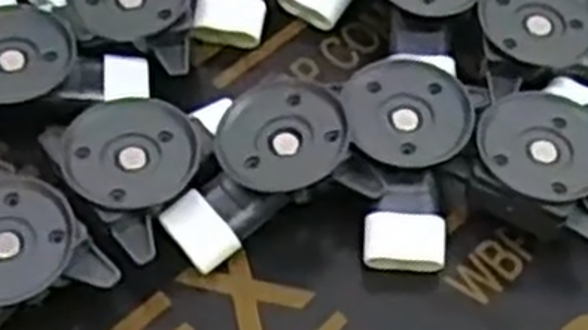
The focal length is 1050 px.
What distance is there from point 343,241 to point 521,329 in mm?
65

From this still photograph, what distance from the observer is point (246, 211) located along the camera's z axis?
33.5 centimetres

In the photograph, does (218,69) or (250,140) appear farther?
(218,69)

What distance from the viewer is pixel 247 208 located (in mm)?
336

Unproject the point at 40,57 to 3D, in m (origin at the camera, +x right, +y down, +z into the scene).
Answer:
(-0.086, -0.036, 0.357)

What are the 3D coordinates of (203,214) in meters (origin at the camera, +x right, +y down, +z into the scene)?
(-0.029, 0.016, 0.336)

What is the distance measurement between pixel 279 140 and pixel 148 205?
47 mm

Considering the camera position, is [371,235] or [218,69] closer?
[371,235]

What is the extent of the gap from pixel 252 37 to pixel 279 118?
2.26 inches

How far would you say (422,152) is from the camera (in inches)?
13.29

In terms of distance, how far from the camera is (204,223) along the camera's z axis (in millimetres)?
335

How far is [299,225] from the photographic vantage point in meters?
0.355

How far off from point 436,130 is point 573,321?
0.076 m

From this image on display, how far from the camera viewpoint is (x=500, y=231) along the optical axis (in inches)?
13.74

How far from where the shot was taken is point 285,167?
1.097 ft

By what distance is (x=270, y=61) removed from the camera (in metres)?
0.395

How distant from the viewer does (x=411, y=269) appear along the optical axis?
13.26 inches

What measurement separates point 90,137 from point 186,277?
54 millimetres

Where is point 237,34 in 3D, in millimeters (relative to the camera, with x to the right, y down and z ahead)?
(-21, -48, 387)

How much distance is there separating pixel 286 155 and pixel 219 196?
0.026m
